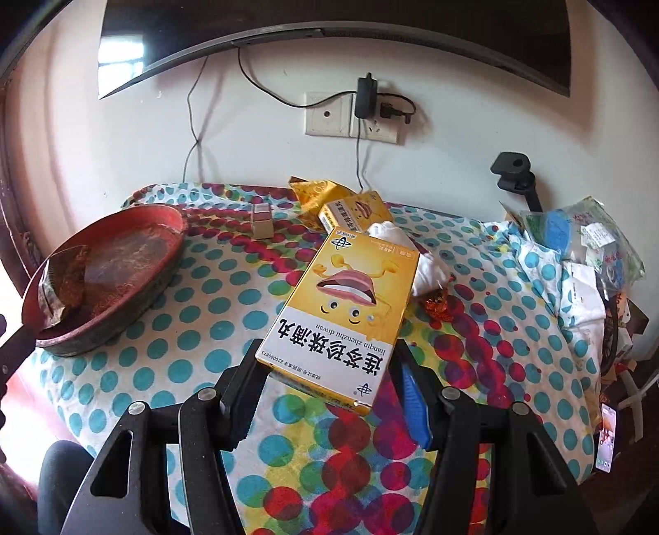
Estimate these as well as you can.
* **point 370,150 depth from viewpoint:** 421 mm
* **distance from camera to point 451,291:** 274 mm
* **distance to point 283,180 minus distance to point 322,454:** 345 mm
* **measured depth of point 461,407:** 65 mm
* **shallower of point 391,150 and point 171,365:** point 171,365
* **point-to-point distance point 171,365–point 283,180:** 414 mm
